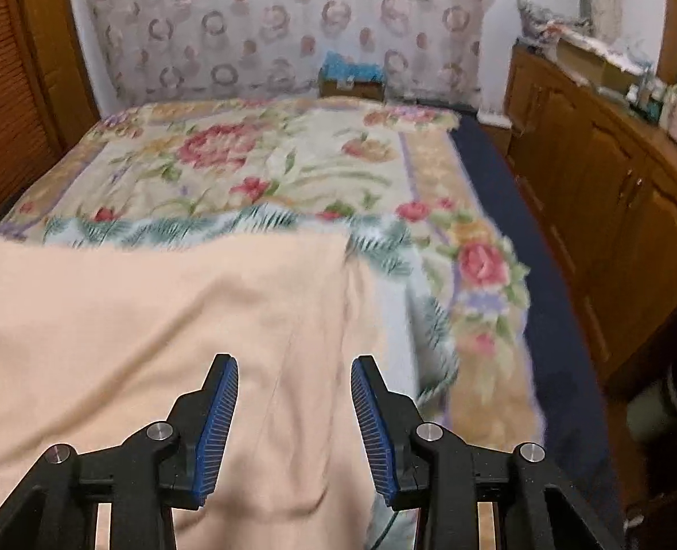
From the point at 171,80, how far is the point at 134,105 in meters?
0.33

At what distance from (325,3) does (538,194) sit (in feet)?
4.66

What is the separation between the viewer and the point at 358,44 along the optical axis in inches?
63.97

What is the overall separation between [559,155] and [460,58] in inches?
30.80

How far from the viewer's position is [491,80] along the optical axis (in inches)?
67.59

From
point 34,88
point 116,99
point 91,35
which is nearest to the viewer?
point 34,88

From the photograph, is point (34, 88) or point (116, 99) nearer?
point (34, 88)

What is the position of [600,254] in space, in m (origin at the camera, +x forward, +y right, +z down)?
(1.073, 0.987, -0.072)

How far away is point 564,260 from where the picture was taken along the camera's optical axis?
133.7 centimetres

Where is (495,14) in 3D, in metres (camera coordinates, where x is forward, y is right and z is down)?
(1.425, 0.906, -1.391)

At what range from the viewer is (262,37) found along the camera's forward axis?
158.5 centimetres

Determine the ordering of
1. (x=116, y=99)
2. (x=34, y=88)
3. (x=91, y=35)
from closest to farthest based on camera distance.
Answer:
(x=34, y=88), (x=91, y=35), (x=116, y=99)

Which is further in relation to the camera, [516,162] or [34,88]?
[516,162]

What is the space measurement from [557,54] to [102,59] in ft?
8.48

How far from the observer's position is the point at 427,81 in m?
1.75

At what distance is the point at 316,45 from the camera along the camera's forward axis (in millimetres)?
1631

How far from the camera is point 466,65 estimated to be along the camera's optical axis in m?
1.65

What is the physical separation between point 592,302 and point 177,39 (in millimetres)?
2369

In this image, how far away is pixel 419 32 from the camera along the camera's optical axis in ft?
5.10

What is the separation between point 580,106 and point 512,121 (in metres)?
0.65

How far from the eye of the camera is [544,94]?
135.7cm

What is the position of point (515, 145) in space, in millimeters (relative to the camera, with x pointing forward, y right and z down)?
(1723, 996, -699)
